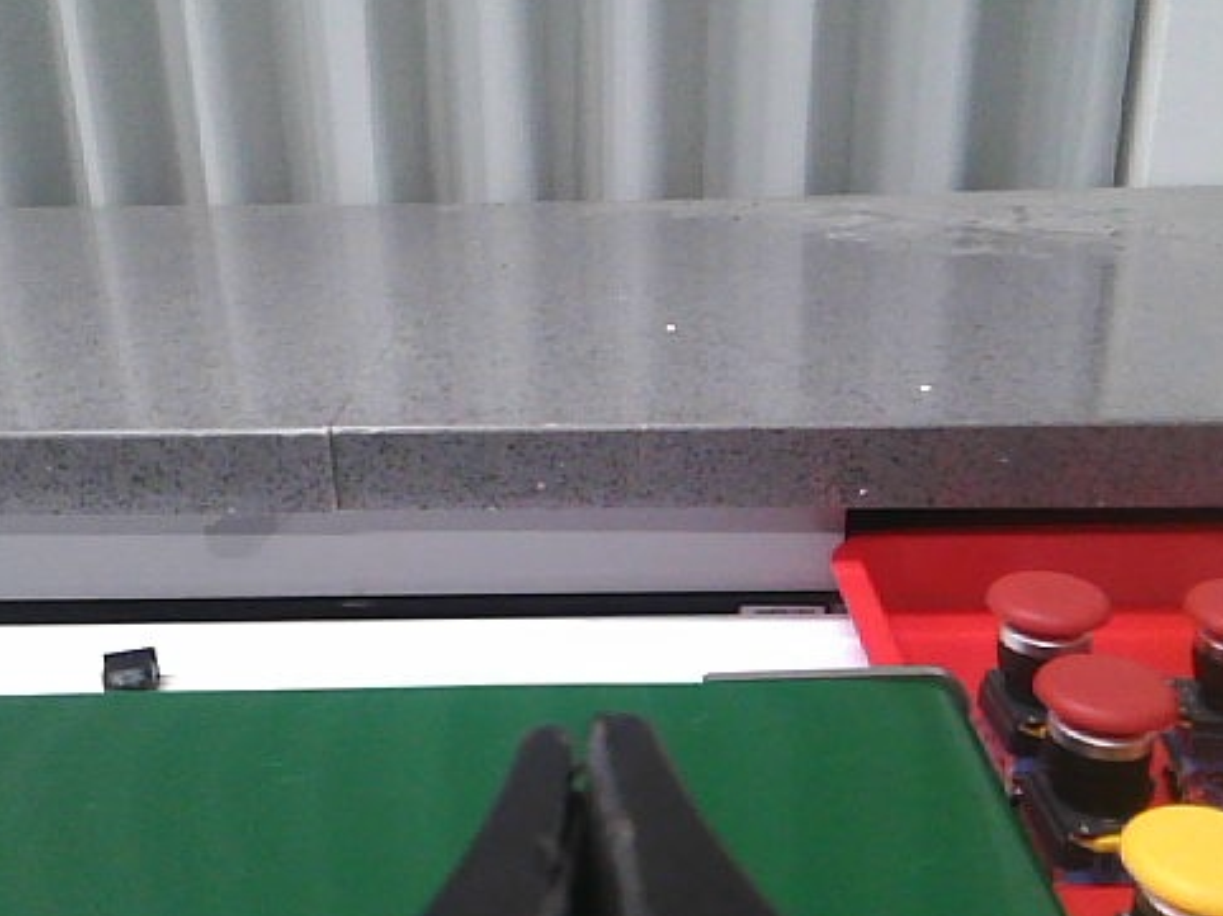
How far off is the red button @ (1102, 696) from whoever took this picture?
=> About 14.0 inches from the camera.
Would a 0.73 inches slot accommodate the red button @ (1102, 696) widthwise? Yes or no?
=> no
